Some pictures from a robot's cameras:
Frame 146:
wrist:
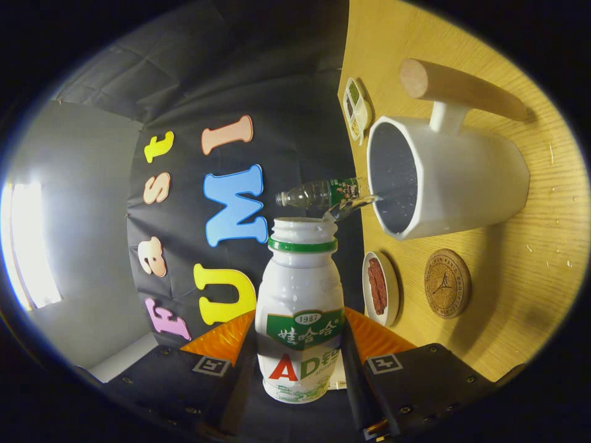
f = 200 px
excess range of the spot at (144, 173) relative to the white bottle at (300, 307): 72.5 cm
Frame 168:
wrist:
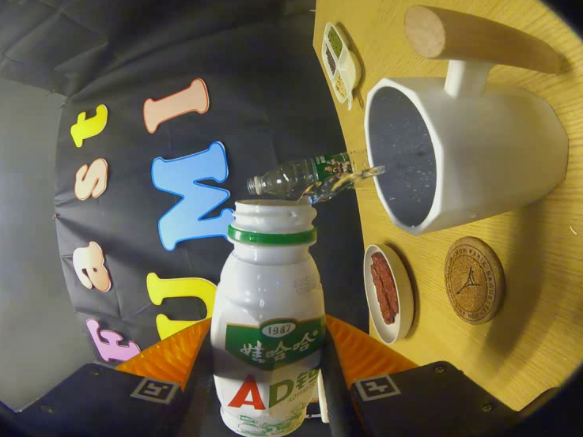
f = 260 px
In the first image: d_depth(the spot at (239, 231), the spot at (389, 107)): 45.9 cm
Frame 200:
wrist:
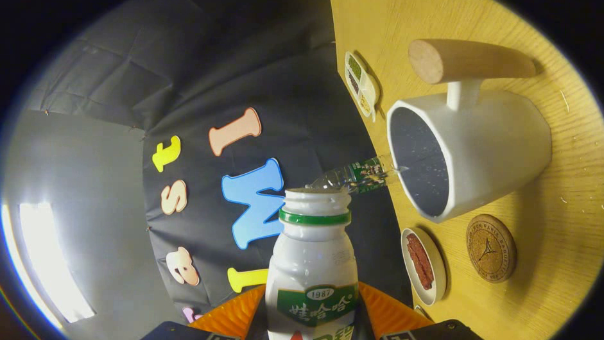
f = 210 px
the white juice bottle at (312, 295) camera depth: 8.2 cm
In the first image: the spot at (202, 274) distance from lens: 74.2 cm
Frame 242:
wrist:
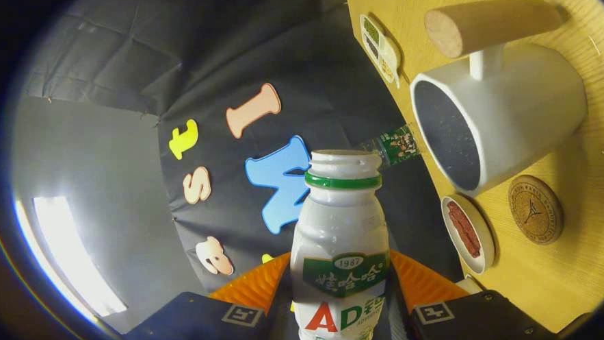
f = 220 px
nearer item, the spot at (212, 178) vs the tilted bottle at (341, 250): the tilted bottle at (341, 250)
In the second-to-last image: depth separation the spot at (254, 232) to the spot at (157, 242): 12.6 cm
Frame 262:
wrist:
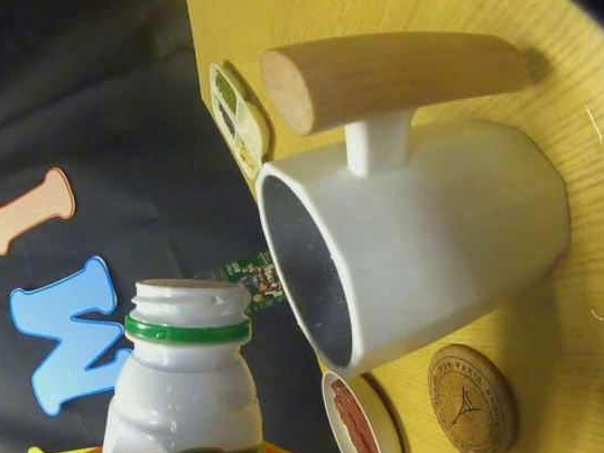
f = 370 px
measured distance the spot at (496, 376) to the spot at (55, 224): 85.3 cm
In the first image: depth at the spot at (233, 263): 73.1 cm
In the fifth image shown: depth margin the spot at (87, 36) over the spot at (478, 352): 53.9 cm
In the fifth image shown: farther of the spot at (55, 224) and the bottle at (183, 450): the spot at (55, 224)
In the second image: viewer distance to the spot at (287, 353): 9.5 cm
